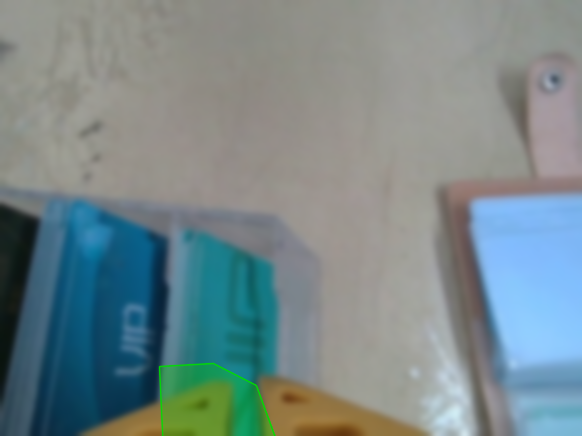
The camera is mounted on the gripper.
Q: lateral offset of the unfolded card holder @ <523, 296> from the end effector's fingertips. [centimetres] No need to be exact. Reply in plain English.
The side-to-side move that centers the gripper on the unfolded card holder @ <523, 296> is 11 cm right.
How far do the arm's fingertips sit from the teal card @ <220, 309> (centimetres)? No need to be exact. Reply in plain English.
The separation between the fingertips and the teal card @ <220, 309> measures 4 cm.
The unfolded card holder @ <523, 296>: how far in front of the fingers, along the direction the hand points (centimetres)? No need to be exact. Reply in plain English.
Projected onto the approach axis, the distance from the fingertips to the unfolded card holder @ <523, 296> comes to 6 cm.
